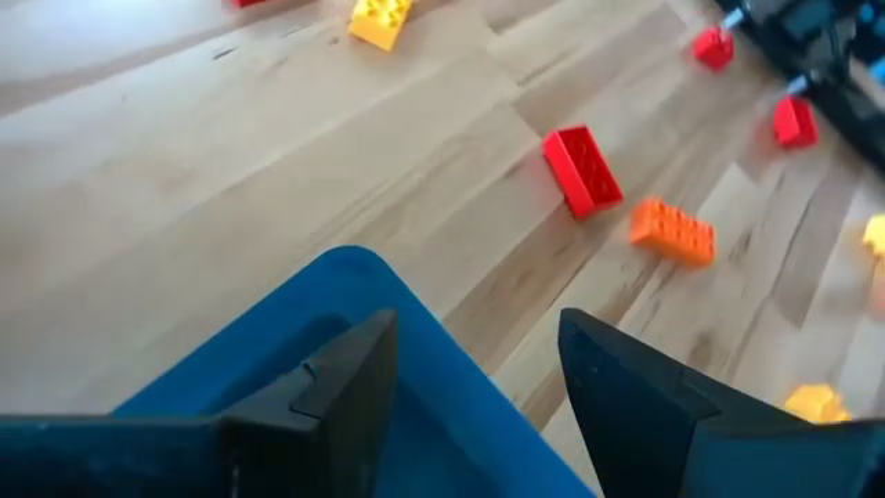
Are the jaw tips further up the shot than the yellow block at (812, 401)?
Yes.

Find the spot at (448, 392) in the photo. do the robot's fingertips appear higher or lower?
In the photo, the robot's fingertips appear higher than the spot at (448, 392).

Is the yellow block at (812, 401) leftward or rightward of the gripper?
Right.

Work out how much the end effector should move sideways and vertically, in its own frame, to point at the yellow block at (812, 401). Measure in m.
To center the yellow block at (812, 401) on the tool axis, the gripper moves 0.259 m to the right and 0.158 m down.

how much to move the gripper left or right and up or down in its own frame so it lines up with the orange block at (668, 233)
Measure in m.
Go 0.153 m to the right and 0.043 m down.

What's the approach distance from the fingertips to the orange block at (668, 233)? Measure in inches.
Looks like 8.6 in.

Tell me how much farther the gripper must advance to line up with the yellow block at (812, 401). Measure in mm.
Roughly 173 mm.

